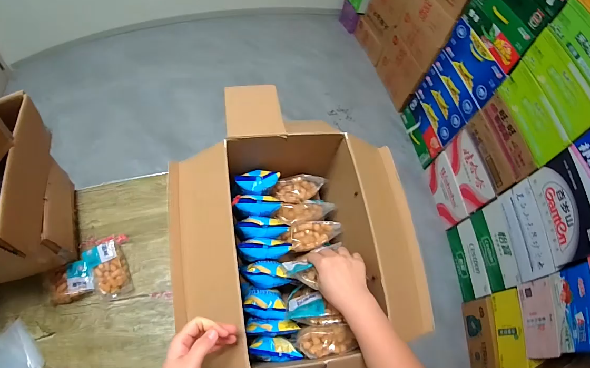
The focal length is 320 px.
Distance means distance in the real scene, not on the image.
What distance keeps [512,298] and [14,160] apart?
176.6 centimetres

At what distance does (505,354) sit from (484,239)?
0.572 meters

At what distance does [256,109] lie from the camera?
2.053ft

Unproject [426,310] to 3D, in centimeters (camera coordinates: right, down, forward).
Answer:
(25.5, 22.8, 54.5)

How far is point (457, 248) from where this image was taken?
5.171 ft

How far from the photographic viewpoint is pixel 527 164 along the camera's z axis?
1122mm

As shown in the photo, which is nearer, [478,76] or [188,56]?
[478,76]

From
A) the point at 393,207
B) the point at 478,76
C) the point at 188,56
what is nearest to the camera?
the point at 393,207

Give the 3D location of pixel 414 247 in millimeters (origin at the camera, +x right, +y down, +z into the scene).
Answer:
(235, 116, 595)

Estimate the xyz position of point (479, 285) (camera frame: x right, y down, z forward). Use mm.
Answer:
(964, 470, 1405)

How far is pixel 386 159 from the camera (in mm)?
689

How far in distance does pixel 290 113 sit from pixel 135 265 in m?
1.462

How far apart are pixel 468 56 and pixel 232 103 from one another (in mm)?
1342

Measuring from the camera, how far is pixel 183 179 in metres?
0.590

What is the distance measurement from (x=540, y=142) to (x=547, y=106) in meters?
0.156

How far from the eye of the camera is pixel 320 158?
0.744m

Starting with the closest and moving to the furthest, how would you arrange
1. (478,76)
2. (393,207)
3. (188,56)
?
1. (393,207)
2. (478,76)
3. (188,56)

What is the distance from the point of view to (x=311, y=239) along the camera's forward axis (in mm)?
686

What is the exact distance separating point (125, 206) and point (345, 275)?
0.598 metres

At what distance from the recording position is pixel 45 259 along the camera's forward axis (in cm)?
52.6

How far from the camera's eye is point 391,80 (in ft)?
6.690
